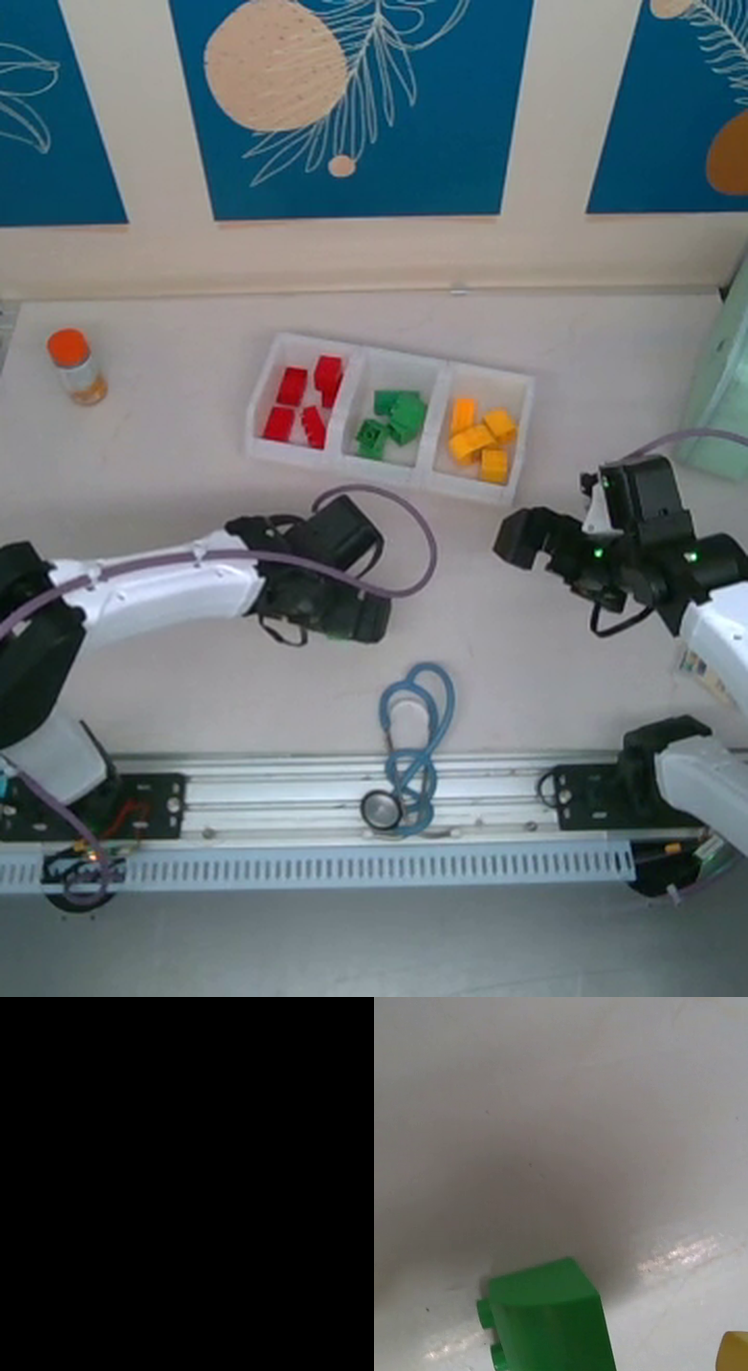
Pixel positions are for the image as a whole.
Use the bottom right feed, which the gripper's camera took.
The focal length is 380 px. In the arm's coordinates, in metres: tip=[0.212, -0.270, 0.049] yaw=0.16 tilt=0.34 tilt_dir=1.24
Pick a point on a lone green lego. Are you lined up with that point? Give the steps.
Lone green lego: at (554, 1333)
Going straight down, the gripper lands at: (539, 1342)
Offset right in the picture ≈ 0.003 m
Offset up in the picture ≈ 0.002 m
Picture right, in the arm's axes = (cos(yaw), sin(yaw)) = (cos(0.16), sin(0.16)) = (0.987, 0.159)
Picture up, in the arm's axes = (-sin(yaw), cos(yaw)) = (-0.159, 0.987)
Move = offset right · picture right + offset up · picture up = 0.003 · (0.987, 0.159) + 0.002 · (-0.159, 0.987) = (0.003, 0.002) m
New position = tip + move = (0.212, -0.270) + (0.003, 0.002) = (0.215, -0.268) m
Distance to move = √(0.003² + 0.002²) = 0.004 m
Lined up (within 0.02 m)? 0.004 < 0.02, so yes
